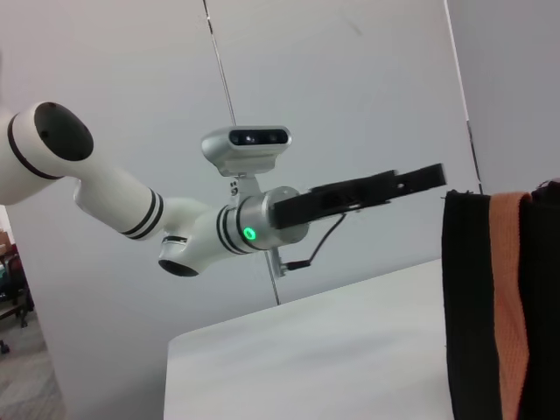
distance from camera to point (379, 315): 75.9 cm
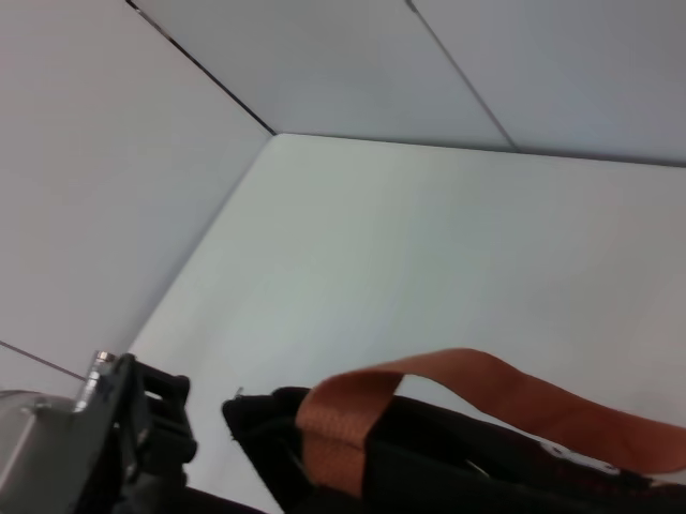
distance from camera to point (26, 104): 75.2 cm
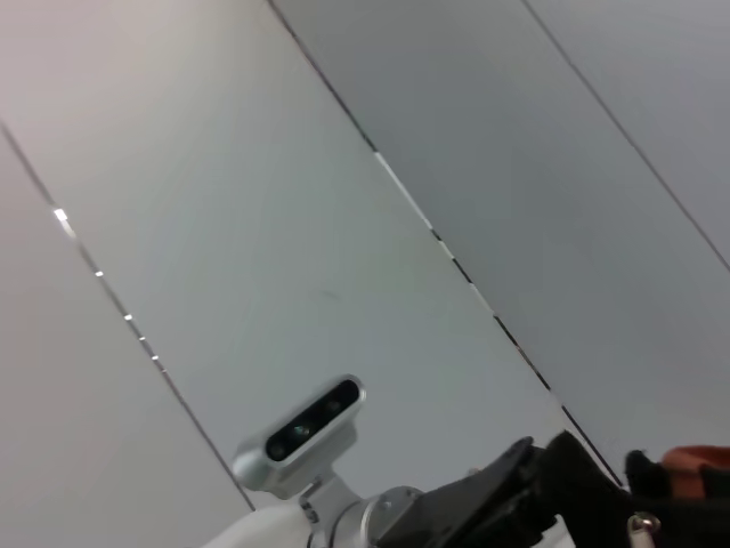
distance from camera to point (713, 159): 57.9 cm
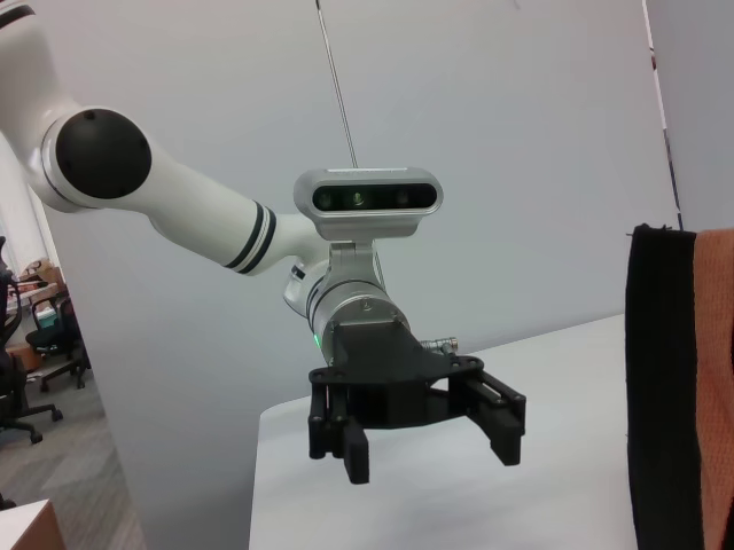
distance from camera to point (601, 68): 94.4 cm
